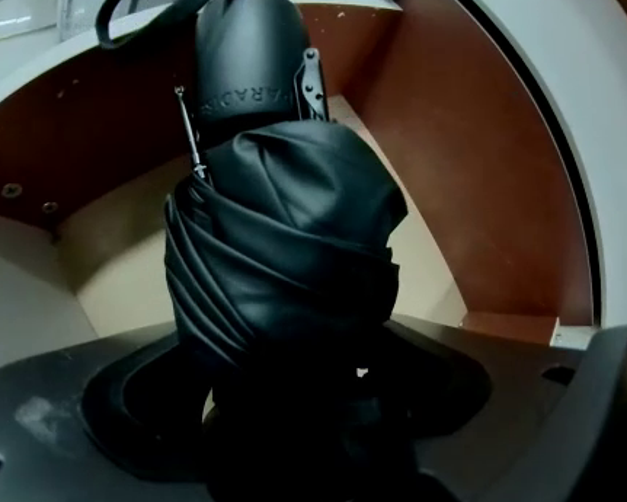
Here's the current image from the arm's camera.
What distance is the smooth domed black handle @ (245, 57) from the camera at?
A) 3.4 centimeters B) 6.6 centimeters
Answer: B
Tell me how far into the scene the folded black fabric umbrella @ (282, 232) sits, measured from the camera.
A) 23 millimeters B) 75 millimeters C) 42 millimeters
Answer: B
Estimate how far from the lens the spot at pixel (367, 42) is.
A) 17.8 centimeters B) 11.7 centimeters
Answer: B
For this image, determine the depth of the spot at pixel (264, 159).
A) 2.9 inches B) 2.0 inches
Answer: A
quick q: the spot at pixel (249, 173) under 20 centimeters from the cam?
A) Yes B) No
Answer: A
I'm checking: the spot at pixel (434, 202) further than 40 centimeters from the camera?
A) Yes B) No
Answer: B
